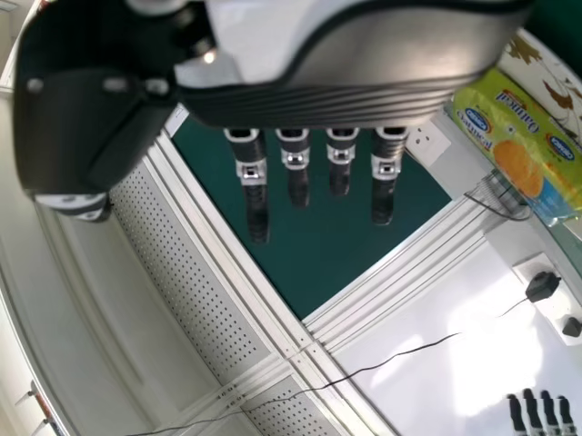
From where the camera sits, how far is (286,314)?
758 mm

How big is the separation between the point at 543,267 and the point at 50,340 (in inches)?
37.87

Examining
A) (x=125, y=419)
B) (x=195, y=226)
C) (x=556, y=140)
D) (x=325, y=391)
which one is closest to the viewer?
(x=556, y=140)

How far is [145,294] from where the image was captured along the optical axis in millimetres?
857

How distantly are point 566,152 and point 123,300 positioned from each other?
36.25 inches

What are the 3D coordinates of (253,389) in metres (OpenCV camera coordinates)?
(-0.163, 0.454, 0.801)

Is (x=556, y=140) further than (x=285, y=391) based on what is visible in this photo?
No

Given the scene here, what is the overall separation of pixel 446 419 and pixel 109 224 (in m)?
1.043

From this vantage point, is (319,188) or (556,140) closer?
(556,140)

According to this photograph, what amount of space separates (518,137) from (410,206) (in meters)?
0.486

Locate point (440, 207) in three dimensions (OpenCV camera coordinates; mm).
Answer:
(243, -11, 641)

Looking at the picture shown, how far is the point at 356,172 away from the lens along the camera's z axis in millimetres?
700

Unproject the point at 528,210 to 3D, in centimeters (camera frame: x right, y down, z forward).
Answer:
(37.8, -0.5, 53.9)

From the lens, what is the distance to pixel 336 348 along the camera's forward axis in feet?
2.393

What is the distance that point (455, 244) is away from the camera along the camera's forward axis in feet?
2.076

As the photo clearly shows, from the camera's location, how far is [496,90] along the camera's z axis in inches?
7.67

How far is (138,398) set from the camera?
0.638 m

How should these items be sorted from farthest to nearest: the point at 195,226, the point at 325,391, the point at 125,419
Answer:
1. the point at 195,226
2. the point at 325,391
3. the point at 125,419

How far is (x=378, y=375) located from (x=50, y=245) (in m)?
0.872

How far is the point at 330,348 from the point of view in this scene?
0.733 meters

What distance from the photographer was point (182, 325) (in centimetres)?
88.3

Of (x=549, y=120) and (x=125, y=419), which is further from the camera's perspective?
(x=125, y=419)

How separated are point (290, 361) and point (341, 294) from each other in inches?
8.39
